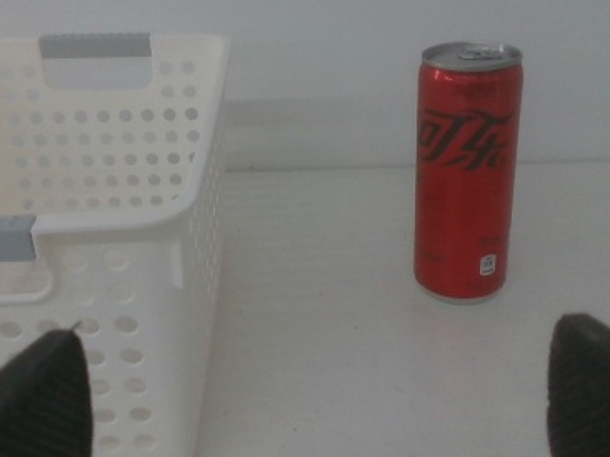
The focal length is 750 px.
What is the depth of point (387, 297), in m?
0.466
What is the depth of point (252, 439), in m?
0.361
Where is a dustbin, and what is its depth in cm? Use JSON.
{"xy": [12, 251], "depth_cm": 26.5}
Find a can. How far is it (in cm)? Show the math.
Position in the image: (467, 170)
Edges: (458, 299), (472, 44)
Apparent span = sqrt((472 - 458)^2 + (299 - 44)^2) = 255 px
Real span ≈ 14.8 cm
Distance = focal length * real span / apparent span = 750 * 14.8 / 255 = 43.5 cm
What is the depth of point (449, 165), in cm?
40.5
